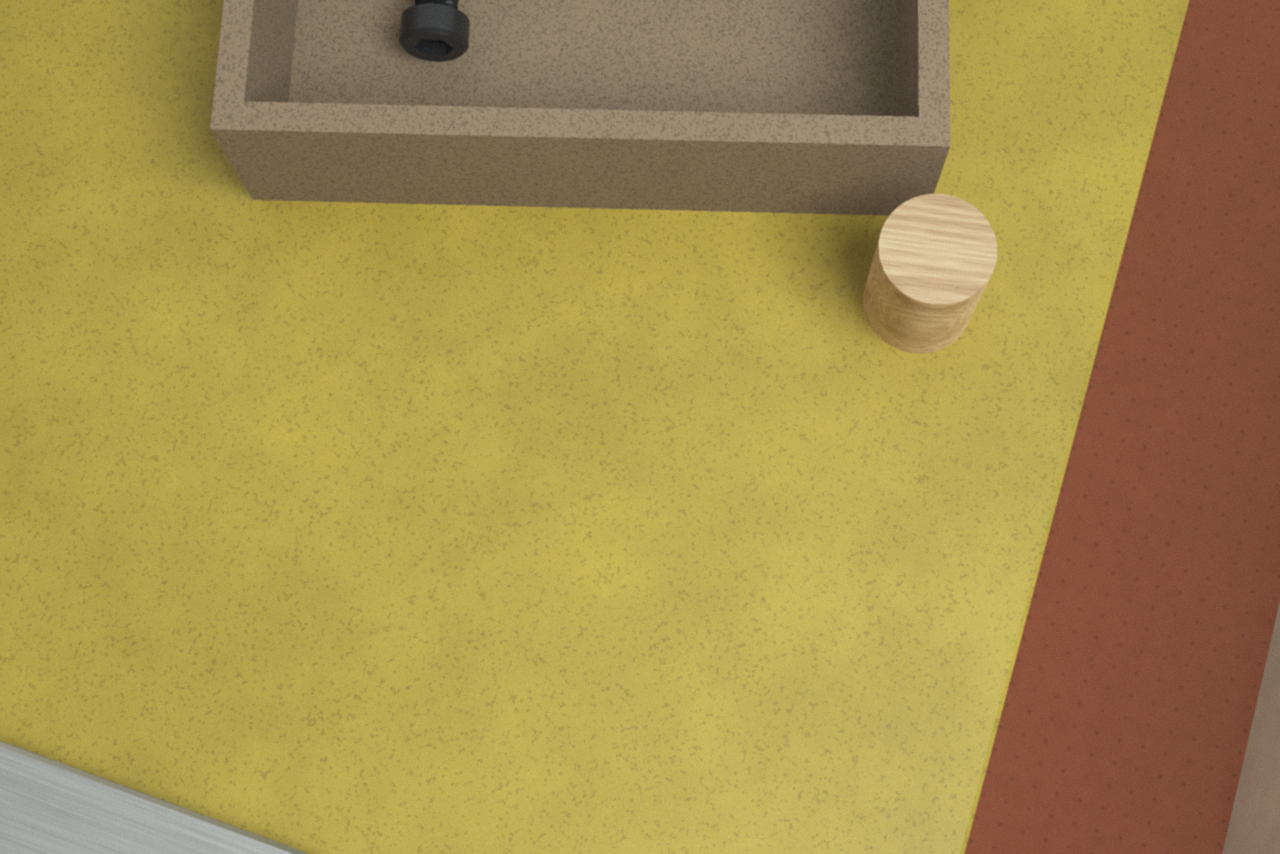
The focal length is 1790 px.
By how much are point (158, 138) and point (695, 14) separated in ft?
0.82

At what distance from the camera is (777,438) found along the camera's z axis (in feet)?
2.51

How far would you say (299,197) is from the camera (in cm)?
79.5

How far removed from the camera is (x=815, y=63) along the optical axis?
808 mm

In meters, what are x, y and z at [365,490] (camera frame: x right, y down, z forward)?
(-0.117, 0.027, 0.764)

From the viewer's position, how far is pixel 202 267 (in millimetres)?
792

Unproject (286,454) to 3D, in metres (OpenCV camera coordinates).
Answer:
(-0.152, 0.012, 0.769)

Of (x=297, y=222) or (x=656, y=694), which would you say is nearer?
(x=656, y=694)

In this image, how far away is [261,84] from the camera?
75.9cm

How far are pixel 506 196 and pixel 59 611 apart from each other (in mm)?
260

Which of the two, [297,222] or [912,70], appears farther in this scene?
[297,222]

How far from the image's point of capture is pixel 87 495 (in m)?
0.77

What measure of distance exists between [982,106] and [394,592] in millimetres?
339

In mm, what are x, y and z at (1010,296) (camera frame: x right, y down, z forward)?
(162, -57, 780)

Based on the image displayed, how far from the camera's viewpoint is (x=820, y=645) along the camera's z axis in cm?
74.2

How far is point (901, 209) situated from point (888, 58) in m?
0.12

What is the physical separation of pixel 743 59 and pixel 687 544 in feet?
0.74

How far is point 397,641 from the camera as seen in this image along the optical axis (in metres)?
0.75

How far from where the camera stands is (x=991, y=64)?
2.655 ft

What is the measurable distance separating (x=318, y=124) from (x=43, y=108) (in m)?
0.17
